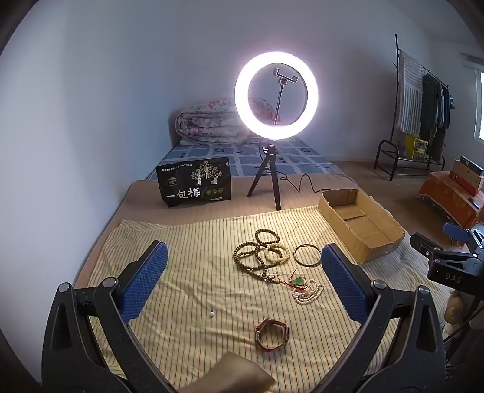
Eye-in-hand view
[request] Roughly how far is the brown leather watch located at (266,322) from the black printed bag located at (197,179) in the actual scene?
A: 217 millimetres
B: 313 millimetres
C: 452 millimetres
D: 651 millimetres
[reply] C
[request] distance from the cardboard box located at (367,229) to the striped cloth located at (200,280)?
A: 996 millimetres
B: 483 millimetres
[reply] B
[request] Quick check: width of the black printed bag?
A: 125 millimetres
B: 260 millimetres
C: 60 millimetres
D: 29 millimetres
[reply] A
[request] How long is the black printed bag, measured along its longest visible side?
A: 236 millimetres
B: 139 millimetres
[reply] A
[request] Which is more close to camera, the striped cloth located at (200,280) or the cardboard box located at (367,229)?
A: the striped cloth
B: the cardboard box
[reply] A
